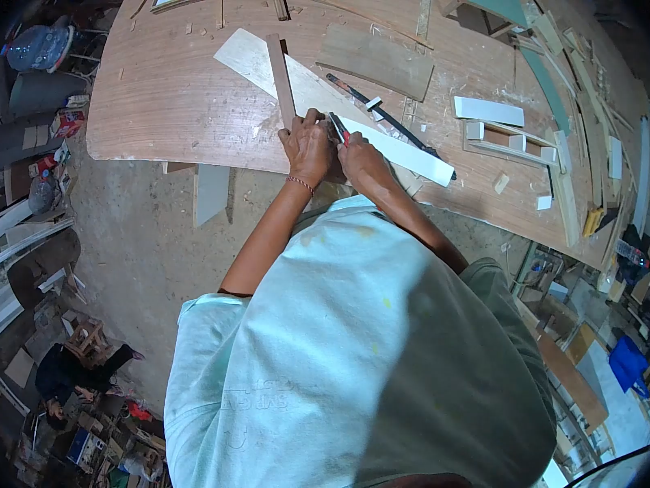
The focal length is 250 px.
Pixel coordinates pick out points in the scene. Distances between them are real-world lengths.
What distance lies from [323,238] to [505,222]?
500 mm

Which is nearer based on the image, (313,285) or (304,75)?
(313,285)

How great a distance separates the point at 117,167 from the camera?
1.13m

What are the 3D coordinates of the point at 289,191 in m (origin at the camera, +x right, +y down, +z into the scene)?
(-0.049, -0.072, 0.339)

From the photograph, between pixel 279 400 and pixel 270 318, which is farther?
pixel 270 318

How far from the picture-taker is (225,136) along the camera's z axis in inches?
16.84

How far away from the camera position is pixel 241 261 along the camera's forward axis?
31.6 cm

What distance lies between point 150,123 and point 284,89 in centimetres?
31.3

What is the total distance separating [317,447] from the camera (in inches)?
5.15

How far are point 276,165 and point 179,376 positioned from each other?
0.39m

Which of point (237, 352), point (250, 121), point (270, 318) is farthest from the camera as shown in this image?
point (250, 121)

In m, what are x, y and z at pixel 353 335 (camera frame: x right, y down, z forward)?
(0.024, 0.077, 0.201)

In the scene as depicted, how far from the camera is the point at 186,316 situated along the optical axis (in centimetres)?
26.0

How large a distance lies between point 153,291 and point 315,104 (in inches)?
66.89

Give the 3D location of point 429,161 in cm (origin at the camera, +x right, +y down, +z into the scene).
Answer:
(19.8, -15.6, 42.7)

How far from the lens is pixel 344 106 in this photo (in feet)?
1.30

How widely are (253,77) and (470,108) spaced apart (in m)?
0.42

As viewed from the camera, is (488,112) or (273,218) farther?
(488,112)

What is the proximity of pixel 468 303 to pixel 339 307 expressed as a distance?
0.13 meters

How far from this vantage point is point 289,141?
0.36m

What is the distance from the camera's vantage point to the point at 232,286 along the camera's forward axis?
0.985 ft

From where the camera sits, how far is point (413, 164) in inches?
16.98

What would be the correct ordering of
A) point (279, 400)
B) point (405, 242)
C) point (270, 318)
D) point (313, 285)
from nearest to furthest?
point (279, 400), point (270, 318), point (313, 285), point (405, 242)
